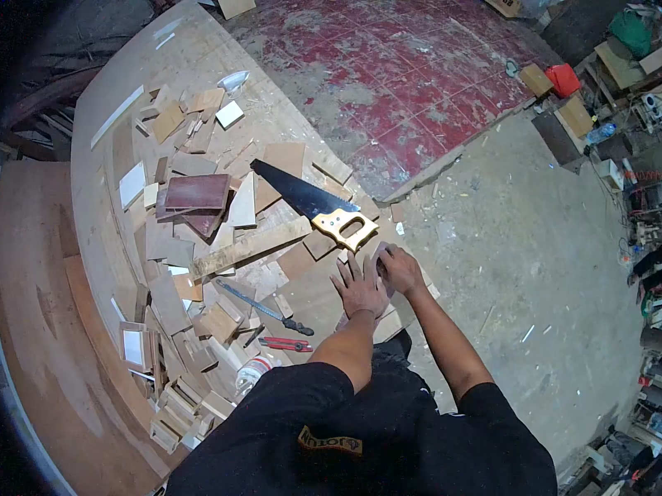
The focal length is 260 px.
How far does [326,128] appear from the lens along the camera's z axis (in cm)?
136.8

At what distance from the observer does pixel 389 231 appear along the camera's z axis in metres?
0.68

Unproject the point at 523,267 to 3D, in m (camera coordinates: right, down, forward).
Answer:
(1.270, 0.122, 1.342)

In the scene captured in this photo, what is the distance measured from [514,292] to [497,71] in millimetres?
1685

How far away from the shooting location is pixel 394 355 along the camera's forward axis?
2.088ft

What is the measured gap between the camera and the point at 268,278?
70.0 cm

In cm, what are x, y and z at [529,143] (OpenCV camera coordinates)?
(147.2, -83.5, 137.6)

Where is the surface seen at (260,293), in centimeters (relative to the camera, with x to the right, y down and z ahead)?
(-20.0, 12.5, 69.5)

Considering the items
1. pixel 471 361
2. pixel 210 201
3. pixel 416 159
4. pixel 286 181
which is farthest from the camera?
pixel 416 159

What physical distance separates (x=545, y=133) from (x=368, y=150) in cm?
147.6

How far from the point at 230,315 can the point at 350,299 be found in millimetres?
327

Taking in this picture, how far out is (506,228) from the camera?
1.35 meters

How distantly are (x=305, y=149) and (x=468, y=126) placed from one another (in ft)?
3.89

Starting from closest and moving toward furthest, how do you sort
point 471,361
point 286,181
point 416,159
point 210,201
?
point 471,361 < point 210,201 < point 286,181 < point 416,159

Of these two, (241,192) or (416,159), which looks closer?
(241,192)

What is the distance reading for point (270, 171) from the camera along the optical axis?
2.361 feet

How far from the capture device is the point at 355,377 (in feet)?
1.01

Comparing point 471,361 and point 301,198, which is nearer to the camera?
point 471,361

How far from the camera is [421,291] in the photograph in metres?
0.56

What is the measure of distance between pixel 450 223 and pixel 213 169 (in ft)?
4.13

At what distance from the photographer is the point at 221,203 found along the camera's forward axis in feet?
2.09

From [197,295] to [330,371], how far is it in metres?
0.57

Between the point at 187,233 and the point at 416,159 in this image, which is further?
the point at 416,159
